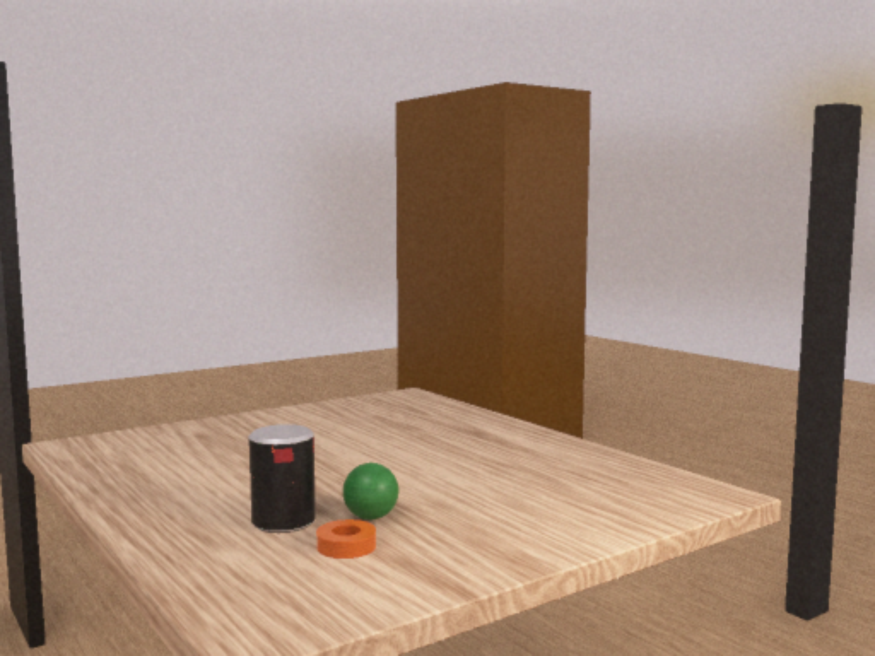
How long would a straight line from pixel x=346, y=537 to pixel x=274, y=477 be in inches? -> 4.4in.
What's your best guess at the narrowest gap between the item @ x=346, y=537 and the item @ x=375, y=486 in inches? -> 1.0in.
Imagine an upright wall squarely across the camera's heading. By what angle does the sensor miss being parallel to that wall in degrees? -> 8 degrees.
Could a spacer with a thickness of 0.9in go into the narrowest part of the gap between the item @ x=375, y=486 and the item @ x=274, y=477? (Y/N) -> Y.
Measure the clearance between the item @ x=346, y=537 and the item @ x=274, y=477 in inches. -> 1.6in.
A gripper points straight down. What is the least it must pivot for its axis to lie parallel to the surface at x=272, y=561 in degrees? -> 90 degrees.
